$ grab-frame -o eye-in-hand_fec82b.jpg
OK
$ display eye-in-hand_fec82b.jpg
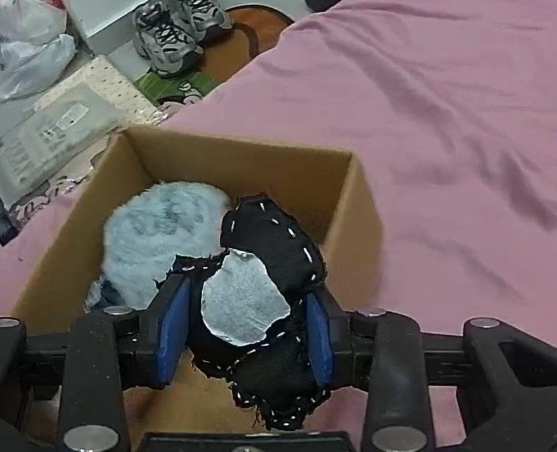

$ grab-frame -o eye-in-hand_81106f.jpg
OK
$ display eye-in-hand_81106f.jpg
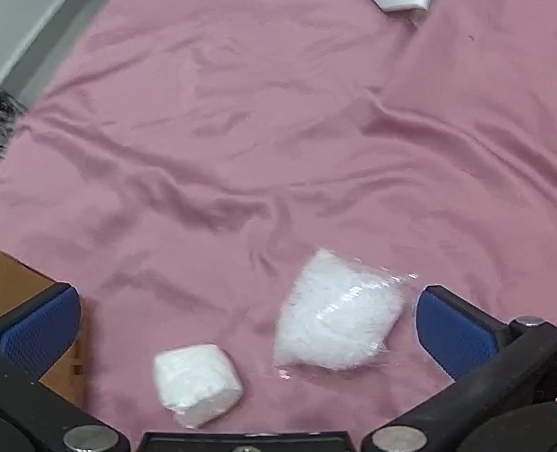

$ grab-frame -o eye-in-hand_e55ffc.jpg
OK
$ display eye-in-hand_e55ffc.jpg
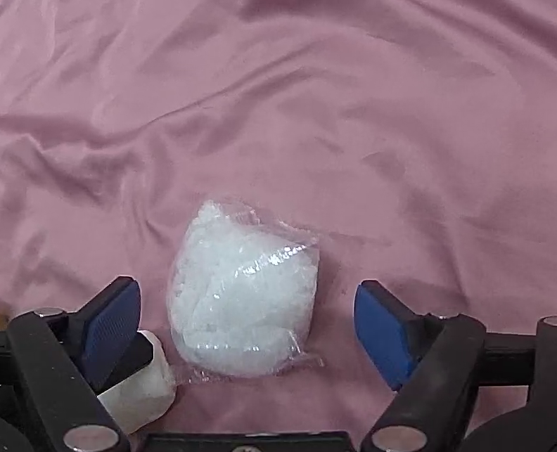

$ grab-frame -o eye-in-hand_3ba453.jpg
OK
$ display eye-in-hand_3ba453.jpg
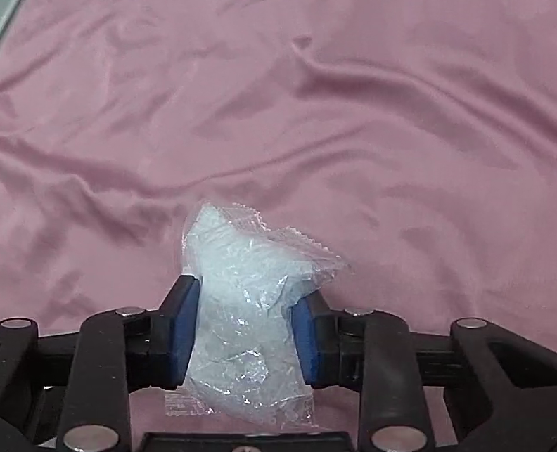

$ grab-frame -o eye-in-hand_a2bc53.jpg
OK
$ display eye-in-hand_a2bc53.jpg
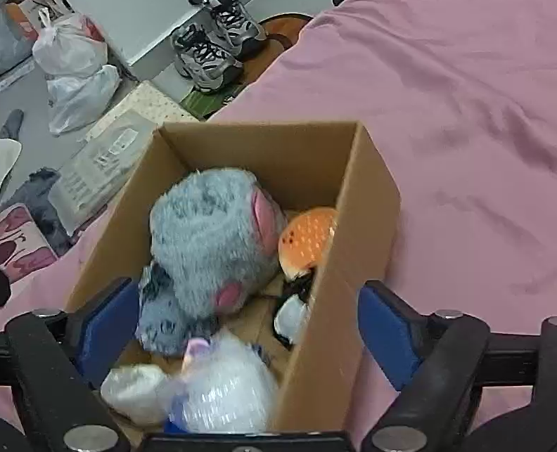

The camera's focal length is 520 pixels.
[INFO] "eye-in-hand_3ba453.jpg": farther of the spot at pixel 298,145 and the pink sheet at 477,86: the spot at pixel 298,145
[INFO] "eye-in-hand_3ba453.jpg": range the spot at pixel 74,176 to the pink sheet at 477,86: 24.4 centimetres
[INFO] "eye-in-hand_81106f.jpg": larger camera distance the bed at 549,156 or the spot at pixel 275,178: the spot at pixel 275,178
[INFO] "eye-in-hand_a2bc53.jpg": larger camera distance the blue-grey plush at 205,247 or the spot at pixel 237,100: the spot at pixel 237,100
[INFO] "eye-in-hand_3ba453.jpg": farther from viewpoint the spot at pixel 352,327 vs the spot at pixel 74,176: the spot at pixel 74,176
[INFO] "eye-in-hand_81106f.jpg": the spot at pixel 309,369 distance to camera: 27.9 centimetres
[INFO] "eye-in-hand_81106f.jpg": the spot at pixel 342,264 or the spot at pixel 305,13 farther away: the spot at pixel 305,13
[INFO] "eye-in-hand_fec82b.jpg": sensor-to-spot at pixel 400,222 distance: 33.1 centimetres
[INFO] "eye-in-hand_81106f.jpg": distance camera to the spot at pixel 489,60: 32.7 centimetres
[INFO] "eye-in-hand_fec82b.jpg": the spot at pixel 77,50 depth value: 131.2 centimetres
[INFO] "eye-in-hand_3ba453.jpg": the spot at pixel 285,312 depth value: 12.8 centimetres
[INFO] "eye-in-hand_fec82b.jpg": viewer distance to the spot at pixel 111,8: 124.0 centimetres
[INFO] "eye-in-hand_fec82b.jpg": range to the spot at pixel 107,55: 127.7 centimetres
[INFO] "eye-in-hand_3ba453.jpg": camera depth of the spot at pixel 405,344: 8.8 centimetres
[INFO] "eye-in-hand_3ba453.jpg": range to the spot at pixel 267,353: 12.8 centimetres
